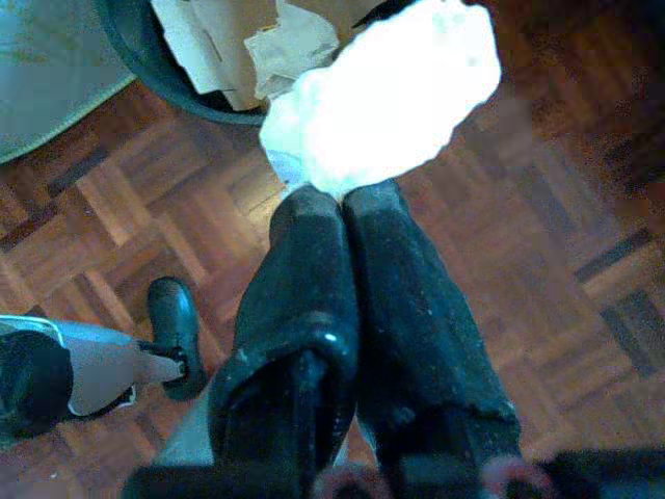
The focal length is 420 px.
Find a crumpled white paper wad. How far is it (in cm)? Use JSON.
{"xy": [384, 95], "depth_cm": 7.9}
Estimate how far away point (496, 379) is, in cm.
6.3
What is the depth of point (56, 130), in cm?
64.0
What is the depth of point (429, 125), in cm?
8.2
